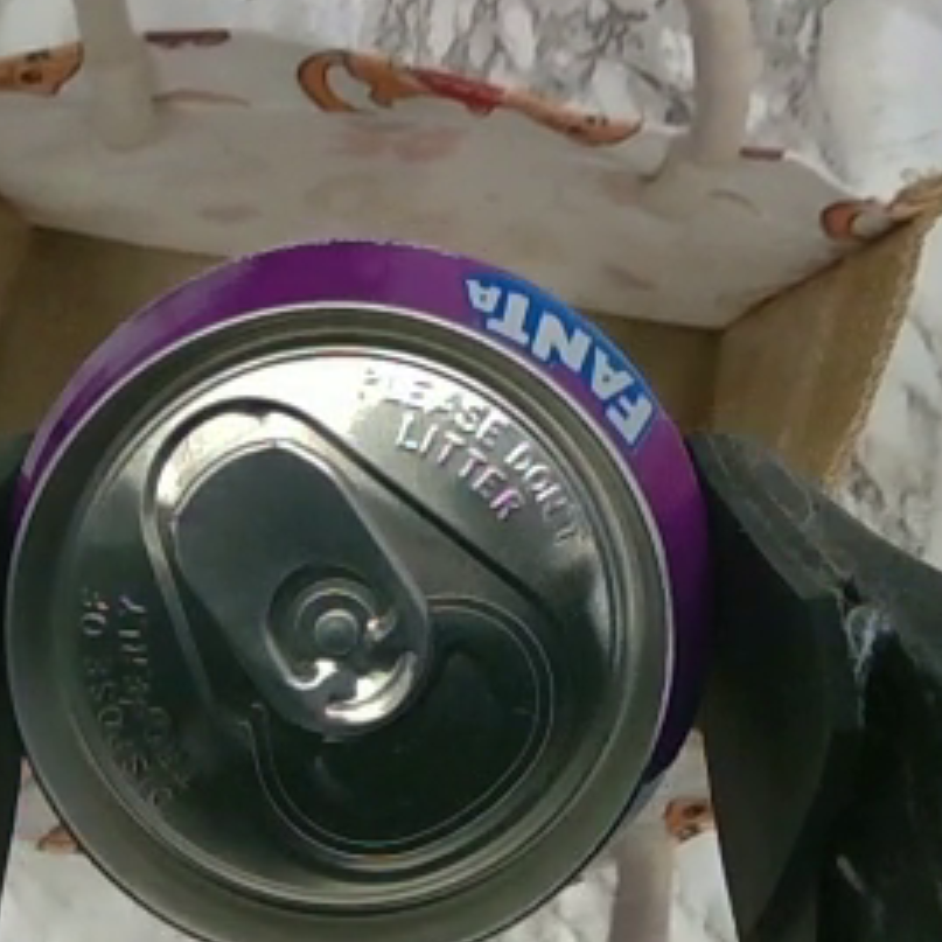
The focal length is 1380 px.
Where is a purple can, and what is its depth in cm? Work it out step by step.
Pixel: (362, 586)
Endpoints: (16, 570), (705, 642)
Span in pixels = sqrt((705 - 16)**2 + (642 - 570)**2) = 693 px
Real span ~ 5.8 cm
Distance from the camera = focal length * real span / span in pixels = 1380 * 5.8 / 693 = 11.5 cm
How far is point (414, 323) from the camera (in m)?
0.112
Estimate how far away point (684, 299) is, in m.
0.361
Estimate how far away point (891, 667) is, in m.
0.087
